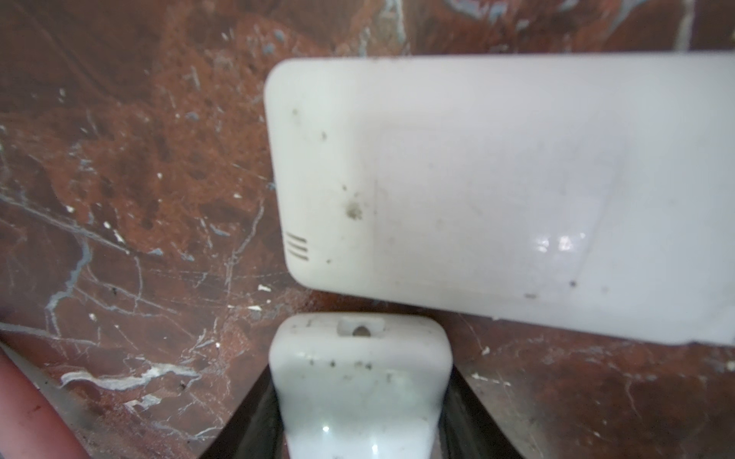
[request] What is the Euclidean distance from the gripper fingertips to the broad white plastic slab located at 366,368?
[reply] About 26 millimeters.
